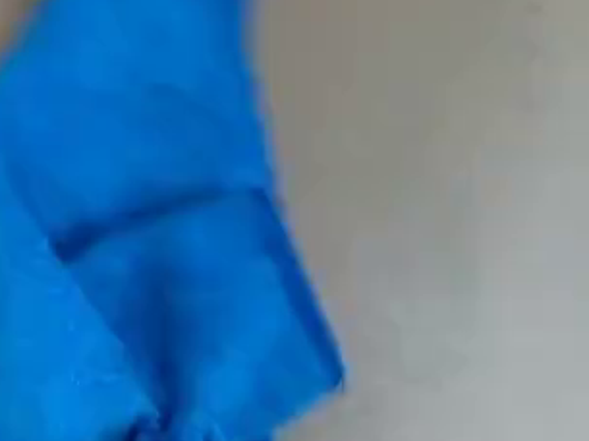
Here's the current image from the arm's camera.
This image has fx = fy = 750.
The surface at (161,235) sits 16 centimetres from the camera.
In the real scene, the surface at (155,126) and the surface at (263,178) are separated by 3 centimetres, point to point.
The estimated depth of the surface at (2,136) from the camera is 15 centimetres.
From where the picture was taken, the surface at (167,414) is about 15 centimetres away.
The range from the camera to the surface at (228,426) is 16 centimetres.
The surface at (161,235) and the surface at (2,136) sit about 4 centimetres from each other.
Of the surface at (263,178) and the surface at (78,387), the one with the larger depth is the surface at (263,178).
The actual distance between the surface at (78,387) and the surface at (167,414) is close to 2 centimetres.
